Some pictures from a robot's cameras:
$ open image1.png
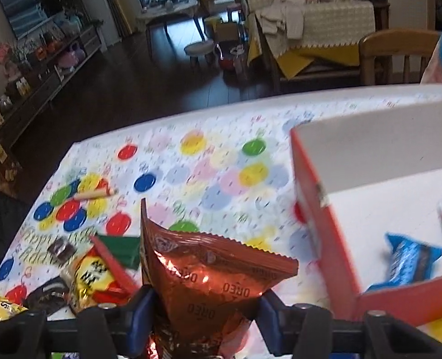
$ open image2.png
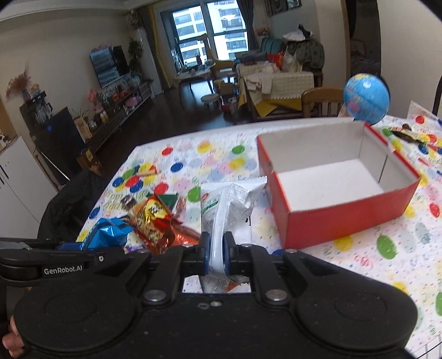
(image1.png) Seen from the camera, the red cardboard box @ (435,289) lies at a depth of 8.2 in.
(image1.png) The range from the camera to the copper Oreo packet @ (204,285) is 4.6 in.
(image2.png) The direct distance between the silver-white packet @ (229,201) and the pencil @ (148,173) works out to 19.5 in.
